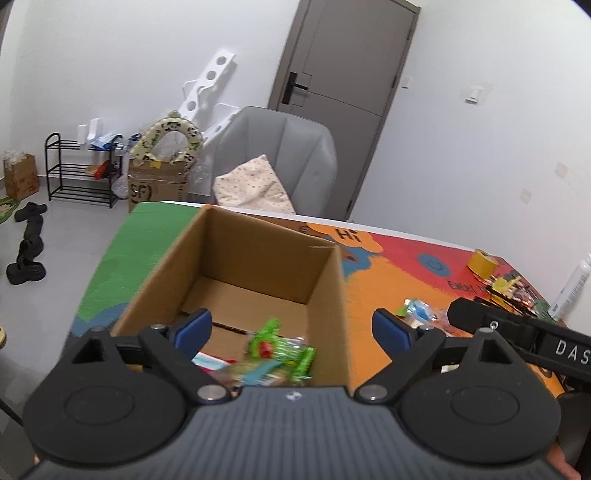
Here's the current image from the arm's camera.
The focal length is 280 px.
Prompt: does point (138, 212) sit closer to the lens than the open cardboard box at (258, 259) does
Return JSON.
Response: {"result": false}

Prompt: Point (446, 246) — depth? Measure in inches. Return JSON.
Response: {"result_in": 28.2}

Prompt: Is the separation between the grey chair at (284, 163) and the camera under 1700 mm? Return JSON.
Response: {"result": true}

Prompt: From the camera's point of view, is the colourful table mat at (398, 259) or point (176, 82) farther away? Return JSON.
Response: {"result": "point (176, 82)"}

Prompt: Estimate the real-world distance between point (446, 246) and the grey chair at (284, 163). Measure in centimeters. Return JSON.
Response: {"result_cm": 69.4}

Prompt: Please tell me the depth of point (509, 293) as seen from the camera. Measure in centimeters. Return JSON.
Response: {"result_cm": 54.1}

